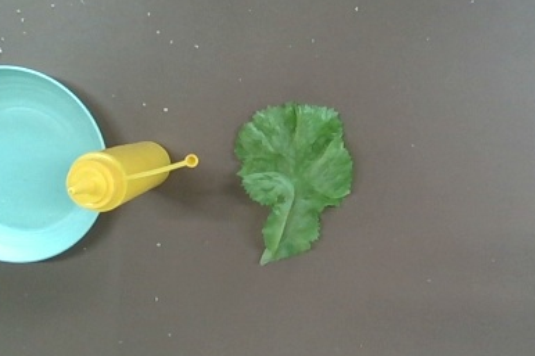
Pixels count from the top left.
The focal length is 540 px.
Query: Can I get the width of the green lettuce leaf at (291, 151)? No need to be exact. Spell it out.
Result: One hundred eight millimetres
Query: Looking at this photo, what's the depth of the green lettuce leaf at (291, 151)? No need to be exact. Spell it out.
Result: Five hundred forty-two millimetres
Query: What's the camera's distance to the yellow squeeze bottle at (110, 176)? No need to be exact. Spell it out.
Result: Four hundred five millimetres
